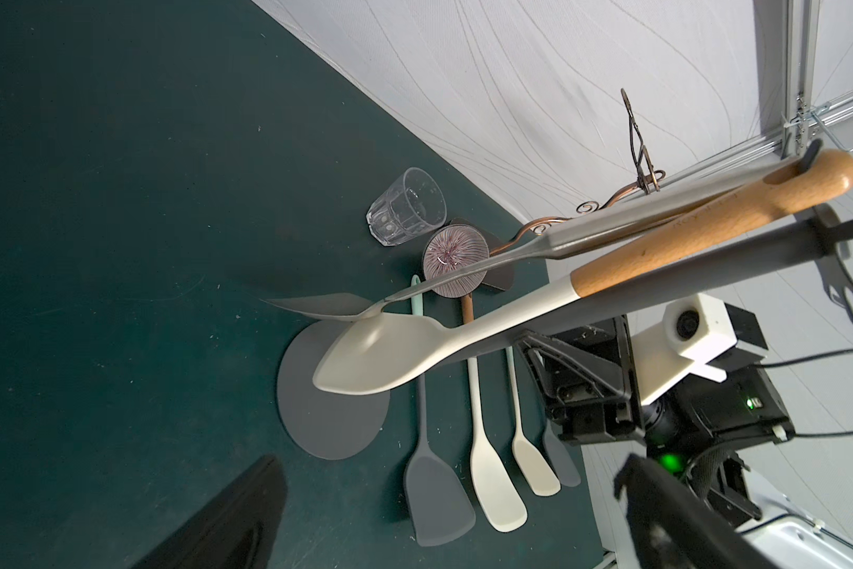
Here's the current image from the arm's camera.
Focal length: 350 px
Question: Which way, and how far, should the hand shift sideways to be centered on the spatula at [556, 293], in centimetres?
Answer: 6.0 centimetres right

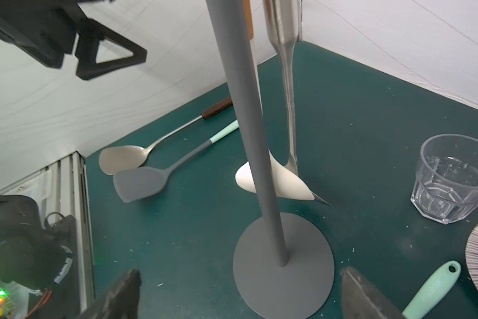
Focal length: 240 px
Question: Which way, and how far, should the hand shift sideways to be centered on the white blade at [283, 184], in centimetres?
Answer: 4.7 centimetres right

